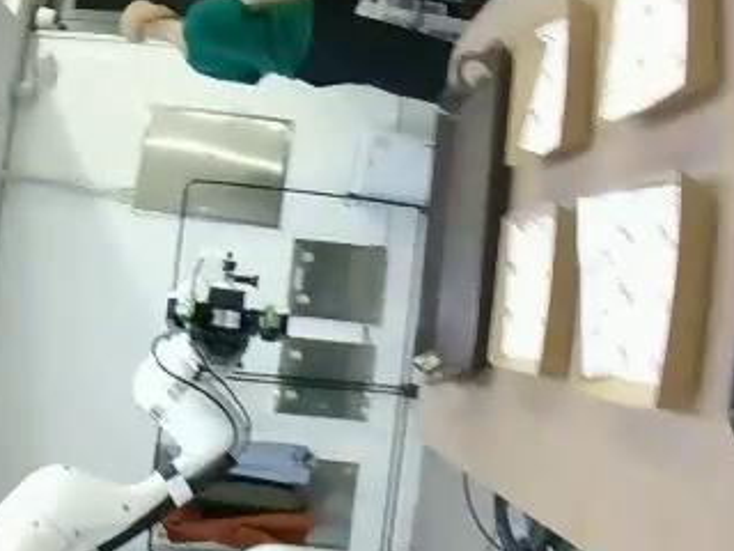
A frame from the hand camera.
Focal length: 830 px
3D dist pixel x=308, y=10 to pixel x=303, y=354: 193.3 cm.
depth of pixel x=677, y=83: 49.0 cm.
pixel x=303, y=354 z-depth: 427.1 cm.
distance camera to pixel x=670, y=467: 47.6 cm.
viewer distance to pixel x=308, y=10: 291.1 cm.
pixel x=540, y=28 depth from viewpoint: 76.1 cm.
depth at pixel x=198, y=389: 105.2 cm.
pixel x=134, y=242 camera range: 416.9 cm.
